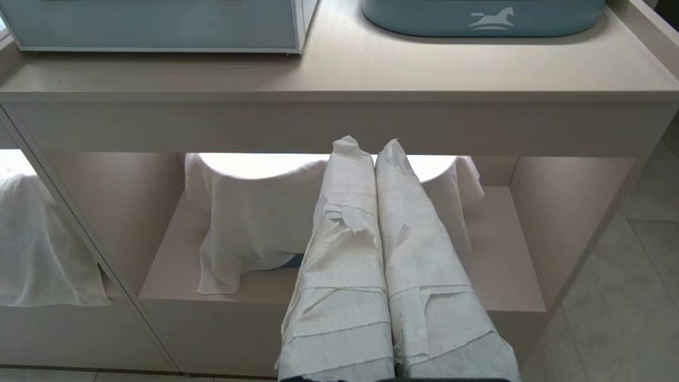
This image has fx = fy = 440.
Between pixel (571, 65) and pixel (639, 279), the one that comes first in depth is pixel (571, 65).
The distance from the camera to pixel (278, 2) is 505 mm.
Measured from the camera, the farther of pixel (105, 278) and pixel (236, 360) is pixel (236, 360).
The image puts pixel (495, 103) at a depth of 514 mm.
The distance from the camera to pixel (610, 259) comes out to 1409 mm.
